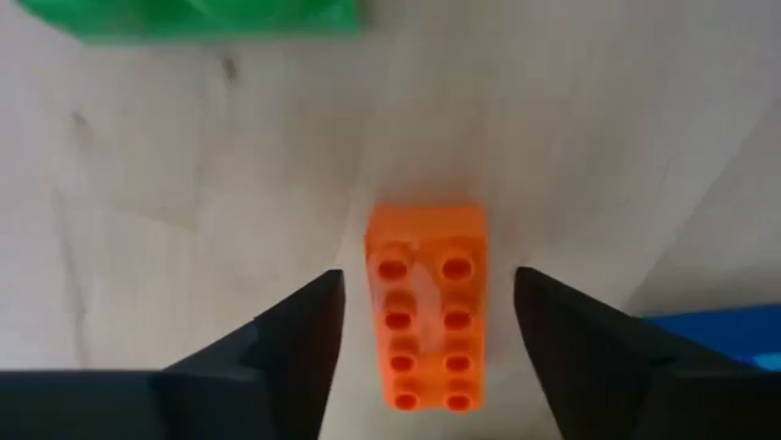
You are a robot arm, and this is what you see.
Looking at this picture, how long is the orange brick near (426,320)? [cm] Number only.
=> 6.4
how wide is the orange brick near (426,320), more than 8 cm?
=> Nope.
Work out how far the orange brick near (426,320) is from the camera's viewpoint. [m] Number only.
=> 0.109
